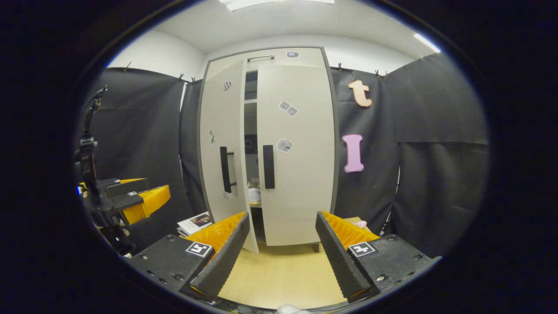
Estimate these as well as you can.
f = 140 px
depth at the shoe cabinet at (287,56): 42 centimetres
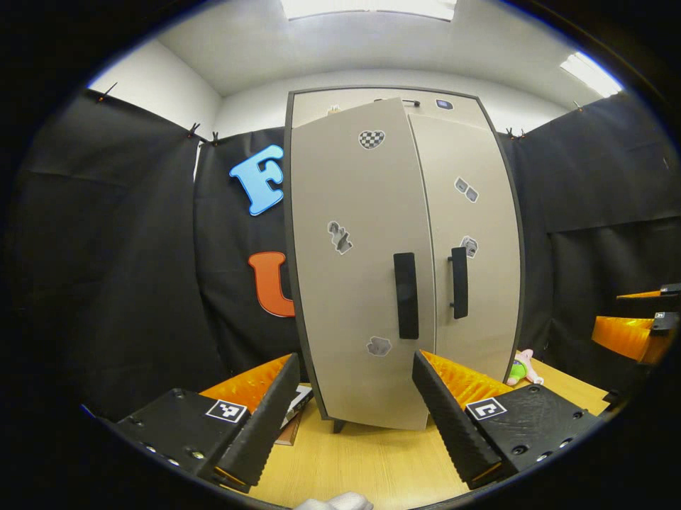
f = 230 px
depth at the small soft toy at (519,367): 47 centimetres
